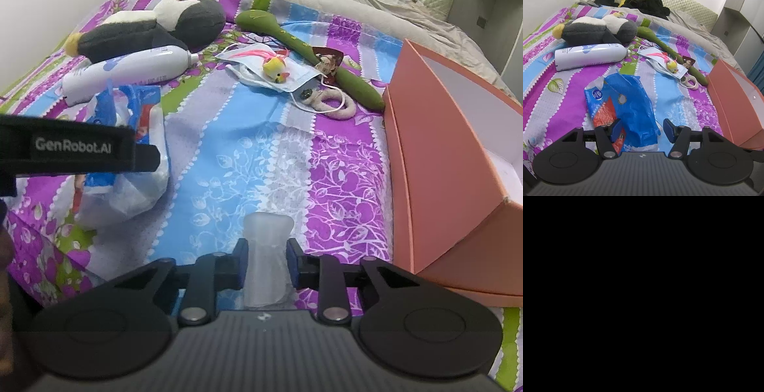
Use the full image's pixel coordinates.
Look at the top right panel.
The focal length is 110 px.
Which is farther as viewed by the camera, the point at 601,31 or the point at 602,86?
the point at 601,31

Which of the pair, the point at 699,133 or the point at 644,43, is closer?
the point at 699,133

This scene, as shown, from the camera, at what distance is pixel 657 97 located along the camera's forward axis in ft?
0.85

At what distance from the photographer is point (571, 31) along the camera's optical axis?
234 millimetres

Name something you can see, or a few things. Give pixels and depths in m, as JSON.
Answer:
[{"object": "bedspread", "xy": [568, 72], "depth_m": 0.233}, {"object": "box", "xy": [734, 96], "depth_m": 0.234}, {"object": "tissue pack", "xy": [625, 108], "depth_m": 0.154}, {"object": "plush penguin", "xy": [595, 32], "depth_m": 0.288}]

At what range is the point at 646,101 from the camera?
14.8cm

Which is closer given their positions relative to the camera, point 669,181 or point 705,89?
point 669,181

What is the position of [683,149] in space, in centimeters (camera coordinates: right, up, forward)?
(2.6, -3.6, 6.3)

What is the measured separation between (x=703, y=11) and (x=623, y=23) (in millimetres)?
1859

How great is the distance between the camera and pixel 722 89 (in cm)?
29.2

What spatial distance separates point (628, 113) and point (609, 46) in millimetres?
229

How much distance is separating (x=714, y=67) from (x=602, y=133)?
0.43 metres

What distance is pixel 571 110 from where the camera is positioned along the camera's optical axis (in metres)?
0.18

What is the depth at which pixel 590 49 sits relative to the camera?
0.26 m

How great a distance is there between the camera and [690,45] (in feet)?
1.81

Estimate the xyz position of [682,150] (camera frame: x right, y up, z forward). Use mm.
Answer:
(25, -36, 63)

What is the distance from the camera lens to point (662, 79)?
1.051 ft

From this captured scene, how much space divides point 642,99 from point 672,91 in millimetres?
163
